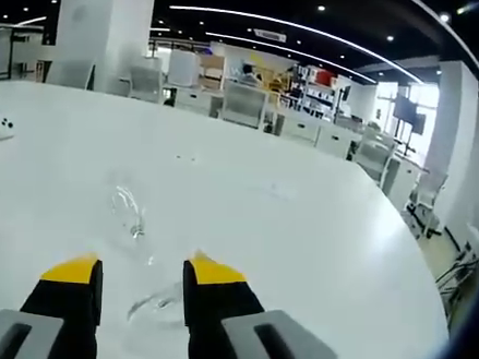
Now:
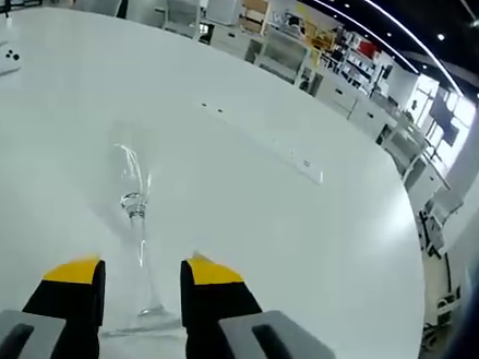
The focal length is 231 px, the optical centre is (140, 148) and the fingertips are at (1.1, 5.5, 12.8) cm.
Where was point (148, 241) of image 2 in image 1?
[151, 256]
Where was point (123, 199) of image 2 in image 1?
[121, 226]
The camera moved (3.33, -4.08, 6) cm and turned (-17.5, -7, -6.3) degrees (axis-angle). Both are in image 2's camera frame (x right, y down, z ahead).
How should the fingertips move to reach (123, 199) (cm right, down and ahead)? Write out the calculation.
In image 1: (121, 226)
Lens distortion: too large to triangulate
Estimated depth ≈ 24.8 cm
Right of the camera = (x - centre x) · depth / focal length = (123 - 140) · 24.8 / 231 = -1.8 cm
Down from the camera = (y - centre y) · depth / focal length = (199 - 148) · 24.8 / 231 = 5.5 cm
Offset = (right, down, depth) - fingertips = (-1.8, 5.5, 24.8) - (1.1, 5.5, 12.8) = (-2.9, 0.0, 12.0) cm
Between the fingers? no
